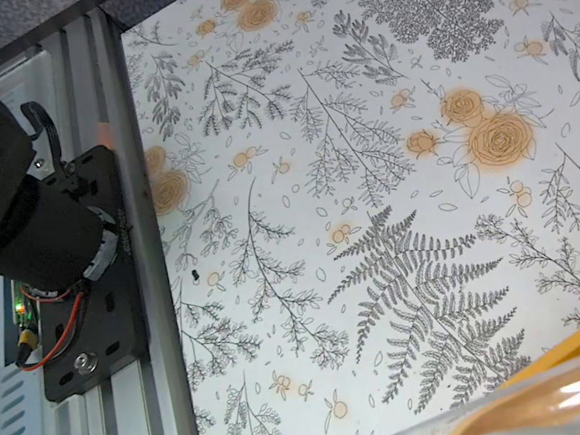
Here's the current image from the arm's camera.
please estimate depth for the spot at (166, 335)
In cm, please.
~37.5 cm.
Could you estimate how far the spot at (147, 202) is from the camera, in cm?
~45.0 cm.
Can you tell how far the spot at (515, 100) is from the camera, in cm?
~30.9 cm.
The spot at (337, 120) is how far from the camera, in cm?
~38.3 cm.
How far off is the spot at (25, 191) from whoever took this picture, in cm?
~38.6 cm.
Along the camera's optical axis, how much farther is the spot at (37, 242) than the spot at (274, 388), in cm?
~7.9 cm.
